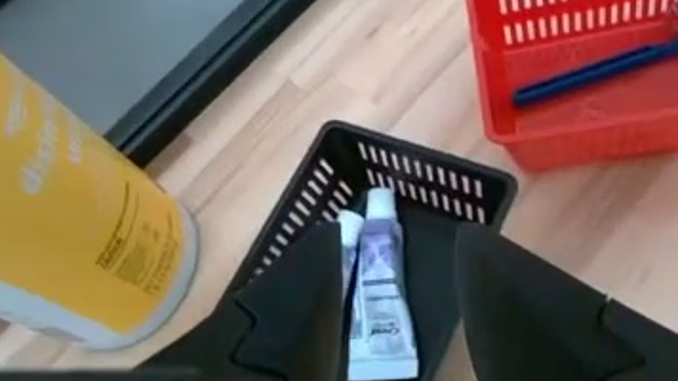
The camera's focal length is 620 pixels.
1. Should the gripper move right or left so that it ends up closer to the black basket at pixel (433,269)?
Right.
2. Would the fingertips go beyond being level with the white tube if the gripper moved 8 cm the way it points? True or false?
False.
